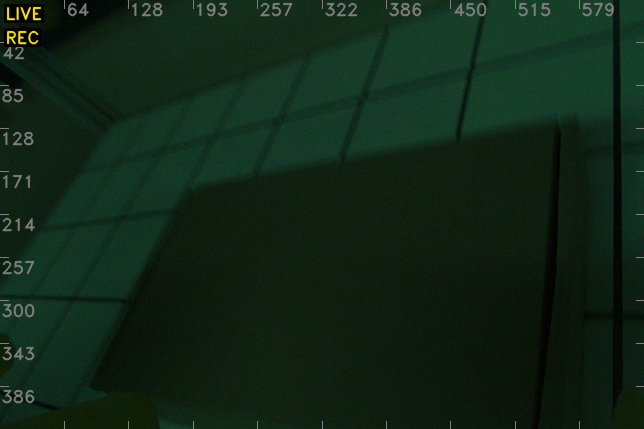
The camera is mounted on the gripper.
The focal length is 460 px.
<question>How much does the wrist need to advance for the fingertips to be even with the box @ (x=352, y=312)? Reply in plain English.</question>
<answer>The forward offset of the box @ (x=352, y=312) from the gripper's fingertips along the tool axis is 11.4cm.</answer>
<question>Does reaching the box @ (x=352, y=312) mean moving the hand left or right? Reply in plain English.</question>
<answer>With respect to the fingers, the box @ (x=352, y=312) is located on the left.</answer>
